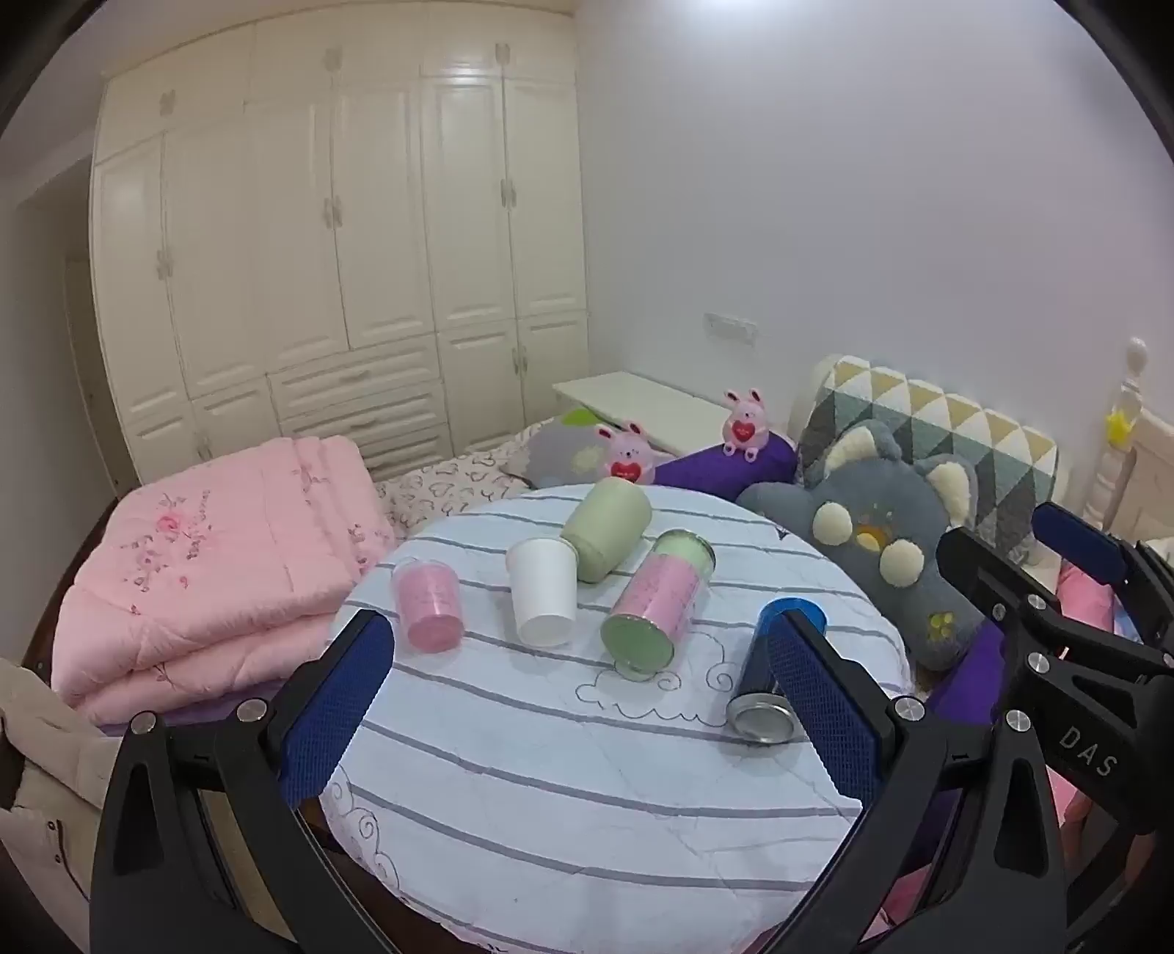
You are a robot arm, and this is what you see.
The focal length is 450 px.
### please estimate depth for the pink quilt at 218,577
68.7 centimeters

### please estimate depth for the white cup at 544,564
40.7 centimeters

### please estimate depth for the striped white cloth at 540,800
25.8 centimeters

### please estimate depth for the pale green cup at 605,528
46.2 centimeters

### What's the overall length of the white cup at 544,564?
10.0 centimeters

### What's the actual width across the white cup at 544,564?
5.8 centimeters

